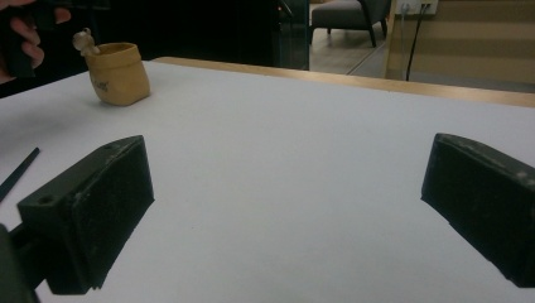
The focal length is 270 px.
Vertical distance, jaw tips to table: 8.5 cm
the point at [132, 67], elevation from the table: 5.3 cm
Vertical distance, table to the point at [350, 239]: 0.0 cm
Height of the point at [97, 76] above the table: 4.9 cm
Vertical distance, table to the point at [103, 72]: 5.5 cm
